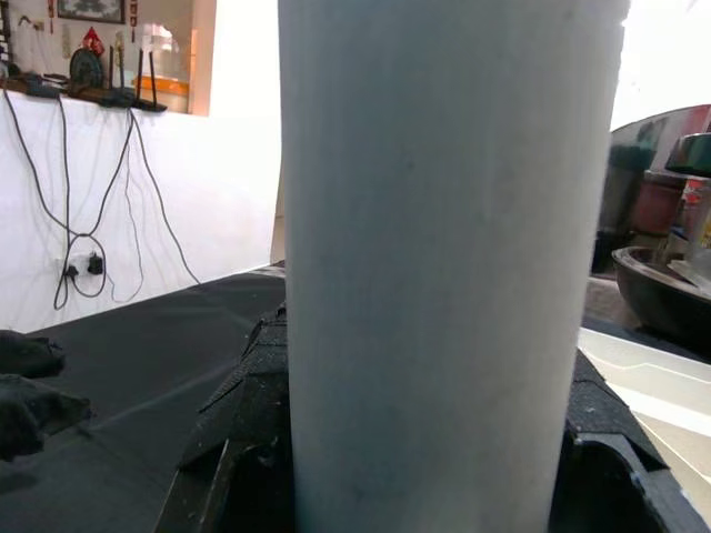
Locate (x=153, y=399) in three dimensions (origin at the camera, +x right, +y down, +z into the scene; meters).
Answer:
(-0.157, 0.108, 0.350)

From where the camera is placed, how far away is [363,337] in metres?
0.052

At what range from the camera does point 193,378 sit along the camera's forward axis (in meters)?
0.384

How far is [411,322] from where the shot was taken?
0.051m

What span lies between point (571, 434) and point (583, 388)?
1.1 centimetres

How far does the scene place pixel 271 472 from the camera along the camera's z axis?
61 mm

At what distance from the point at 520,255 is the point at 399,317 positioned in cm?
1.6

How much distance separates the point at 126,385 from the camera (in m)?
0.361

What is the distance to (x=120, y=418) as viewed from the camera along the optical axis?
325mm

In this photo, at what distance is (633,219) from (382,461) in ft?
3.482

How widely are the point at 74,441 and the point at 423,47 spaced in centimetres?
34.8

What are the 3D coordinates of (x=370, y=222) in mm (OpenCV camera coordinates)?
(2, -4, 51)

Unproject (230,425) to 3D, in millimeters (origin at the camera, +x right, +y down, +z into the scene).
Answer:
(-17, 23, 63)

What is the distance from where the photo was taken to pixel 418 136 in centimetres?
4.8

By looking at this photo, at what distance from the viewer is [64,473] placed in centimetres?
27.4

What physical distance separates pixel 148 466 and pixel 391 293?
0.303 metres

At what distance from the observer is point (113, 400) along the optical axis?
13.46 inches
